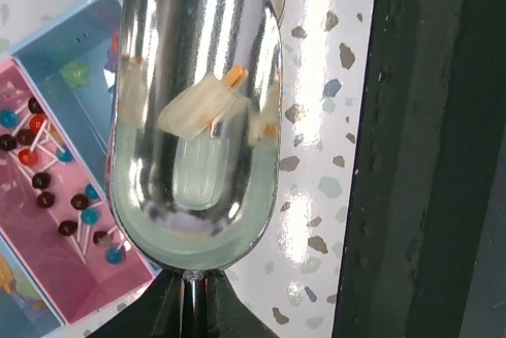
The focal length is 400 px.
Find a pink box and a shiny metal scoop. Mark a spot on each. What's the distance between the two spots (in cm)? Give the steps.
Pink box: at (81, 285), depth ≈ 31.8 cm
Shiny metal scoop: at (191, 185), depth ≈ 12.4 cm
Gap in the image plane ≈ 12.2 cm
Depth gap = 31.8 − 12.4 = 19.4 cm
Straight-line distance = √(gap in the image plane² + depth gap²) = √(12.2² + 19.4²) = 22.9 cm
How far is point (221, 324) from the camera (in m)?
0.092
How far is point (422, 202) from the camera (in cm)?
32.7
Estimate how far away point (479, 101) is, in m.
0.309
